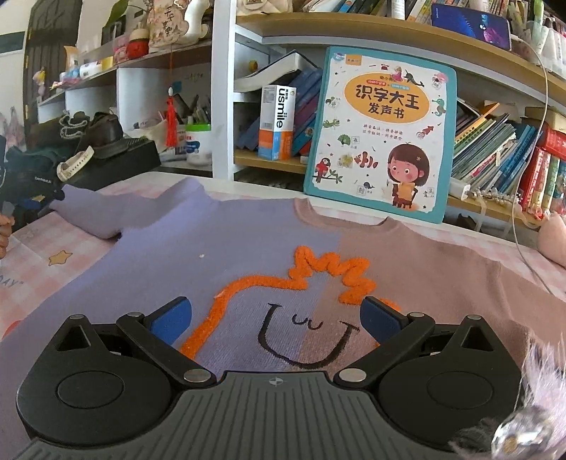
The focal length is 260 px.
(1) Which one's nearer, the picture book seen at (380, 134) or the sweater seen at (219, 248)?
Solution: sweater
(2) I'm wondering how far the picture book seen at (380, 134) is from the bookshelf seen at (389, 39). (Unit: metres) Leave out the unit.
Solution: 0.215
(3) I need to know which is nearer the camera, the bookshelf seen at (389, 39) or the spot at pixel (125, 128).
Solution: bookshelf seen at (389, 39)
